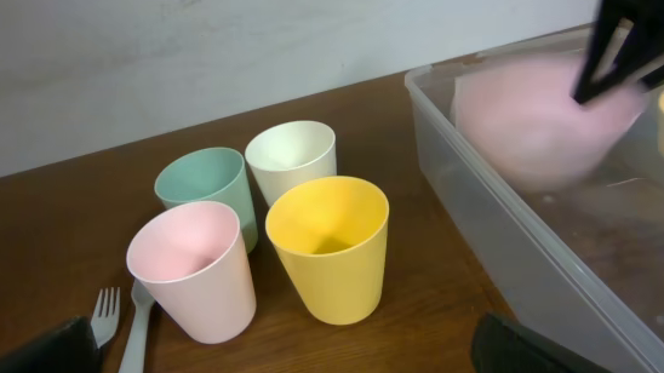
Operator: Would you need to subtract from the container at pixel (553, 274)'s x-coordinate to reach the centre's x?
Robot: yes
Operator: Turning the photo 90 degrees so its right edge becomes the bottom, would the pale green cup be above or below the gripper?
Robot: above
